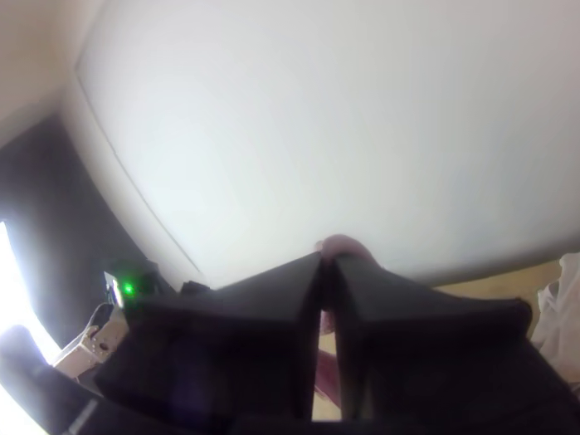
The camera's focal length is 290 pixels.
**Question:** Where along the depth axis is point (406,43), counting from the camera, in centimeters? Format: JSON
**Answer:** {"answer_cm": 41.5}

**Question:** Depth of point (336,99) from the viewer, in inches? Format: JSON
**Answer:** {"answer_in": 21.6}

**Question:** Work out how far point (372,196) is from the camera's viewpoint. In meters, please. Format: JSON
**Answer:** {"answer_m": 0.655}

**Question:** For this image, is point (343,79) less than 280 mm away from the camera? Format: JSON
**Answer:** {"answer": false}

